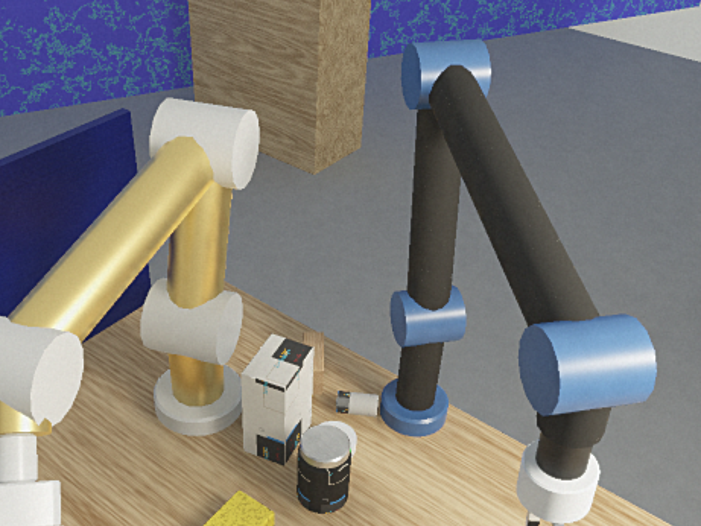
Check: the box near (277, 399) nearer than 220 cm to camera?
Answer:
yes
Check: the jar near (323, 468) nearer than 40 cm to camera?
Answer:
no
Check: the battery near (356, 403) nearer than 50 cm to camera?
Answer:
no
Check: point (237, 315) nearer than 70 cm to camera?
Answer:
no
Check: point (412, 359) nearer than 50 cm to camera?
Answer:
no
